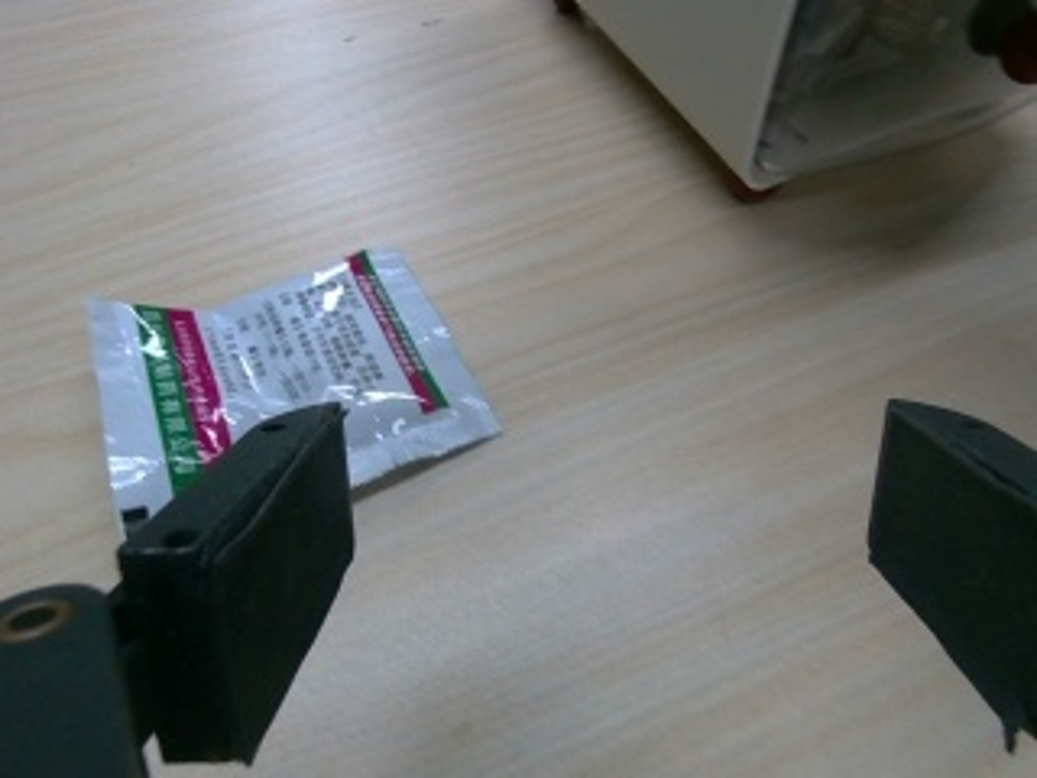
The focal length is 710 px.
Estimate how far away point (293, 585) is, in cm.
7.9
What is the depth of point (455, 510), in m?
0.163
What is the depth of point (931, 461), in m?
0.084
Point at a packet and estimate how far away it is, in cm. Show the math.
Location: (335, 338)
Edges: (104, 417), (454, 351)
Size in pixels = sqrt((454 - 104)^2 + (417 - 351)^2) = 356 px
Real size: about 8.0 cm
Distance from the camera = focal length * real size / size in pixels = 710 * 8.0 / 356 = 16.0 cm
